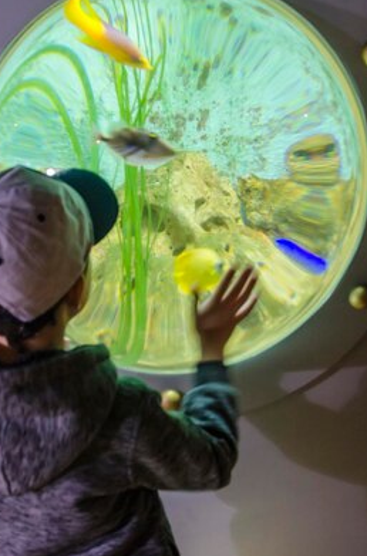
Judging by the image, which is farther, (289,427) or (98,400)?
(289,427)

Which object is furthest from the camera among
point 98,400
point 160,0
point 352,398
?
point 352,398

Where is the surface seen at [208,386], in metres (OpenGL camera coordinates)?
(0.03, -0.12, -0.83)

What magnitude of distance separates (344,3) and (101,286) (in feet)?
1.55

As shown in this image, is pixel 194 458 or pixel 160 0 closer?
pixel 194 458

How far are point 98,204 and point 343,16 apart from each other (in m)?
0.38

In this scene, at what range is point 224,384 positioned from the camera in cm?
84

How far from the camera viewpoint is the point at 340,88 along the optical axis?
95 centimetres

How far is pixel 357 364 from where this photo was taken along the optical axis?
1.08 metres

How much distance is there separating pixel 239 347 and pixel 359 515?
1.14 ft

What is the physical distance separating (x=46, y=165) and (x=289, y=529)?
2.18 feet

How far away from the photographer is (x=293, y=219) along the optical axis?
1005 millimetres

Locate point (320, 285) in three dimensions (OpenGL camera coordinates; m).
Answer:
(0.19, -0.01, -1.02)

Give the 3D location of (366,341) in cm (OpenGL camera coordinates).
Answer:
(26, -9, -107)

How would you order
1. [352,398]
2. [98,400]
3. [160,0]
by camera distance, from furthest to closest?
[352,398], [160,0], [98,400]

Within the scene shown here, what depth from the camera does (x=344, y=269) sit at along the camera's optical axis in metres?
1.01

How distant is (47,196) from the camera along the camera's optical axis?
27.7 inches

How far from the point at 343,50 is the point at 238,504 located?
671mm

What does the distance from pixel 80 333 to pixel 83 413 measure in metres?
0.37

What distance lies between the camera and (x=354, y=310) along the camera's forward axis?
3.37ft

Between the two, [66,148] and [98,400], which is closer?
[98,400]

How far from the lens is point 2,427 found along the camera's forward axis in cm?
69

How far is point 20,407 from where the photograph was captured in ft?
2.25
